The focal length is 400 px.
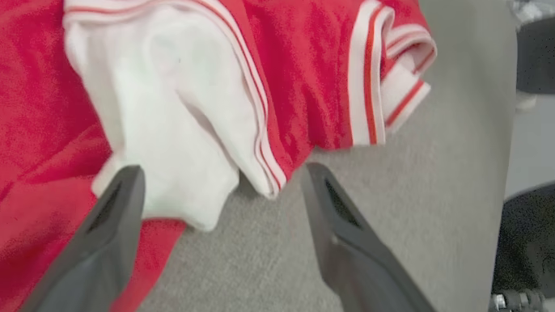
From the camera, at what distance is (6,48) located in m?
0.163

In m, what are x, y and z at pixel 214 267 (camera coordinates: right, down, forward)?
(-0.029, 0.051, 0.189)

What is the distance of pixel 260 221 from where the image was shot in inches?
8.15

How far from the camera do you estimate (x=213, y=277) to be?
0.187 metres

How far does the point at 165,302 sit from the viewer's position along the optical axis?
0.173 metres

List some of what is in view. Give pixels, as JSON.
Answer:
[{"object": "bunched white side panel", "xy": [167, 129]}]

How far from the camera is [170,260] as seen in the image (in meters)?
0.180

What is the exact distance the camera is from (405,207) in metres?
0.261

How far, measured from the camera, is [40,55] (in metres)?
0.175

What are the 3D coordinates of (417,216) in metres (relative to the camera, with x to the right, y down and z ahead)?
(0.085, 0.036, 0.264)

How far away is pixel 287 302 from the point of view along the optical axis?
0.201 metres
